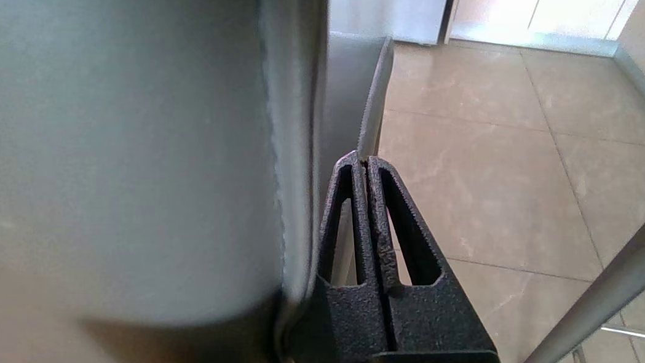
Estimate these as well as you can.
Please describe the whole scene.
A black gripper with two fingers held together points into the view beside a smooth grey surface that has a stitched seam. Behind it is a shiny floor of large beige-grey tiles, with bright white surfaces at the top. A grey bar slants across the lower right.

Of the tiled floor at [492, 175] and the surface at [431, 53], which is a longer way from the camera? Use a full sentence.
Out of the tiled floor at [492, 175] and the surface at [431, 53], the one further from the camera is the surface at [431, 53].

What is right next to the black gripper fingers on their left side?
A grey, leather-like surface with a stitched seam is right next to them on the left.

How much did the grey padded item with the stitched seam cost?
The photo can't show what the grey padded item cost.

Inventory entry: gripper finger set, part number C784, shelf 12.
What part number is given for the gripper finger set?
The part number given is C784.

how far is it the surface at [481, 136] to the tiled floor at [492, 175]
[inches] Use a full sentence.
The real-world distance between the surface at [481, 136] and the tiled floor at [492, 175] is approximately 7.3in.

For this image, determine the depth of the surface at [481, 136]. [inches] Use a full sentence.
In camera coordinates, the surface at [481, 136] has a depth of 50.0in.

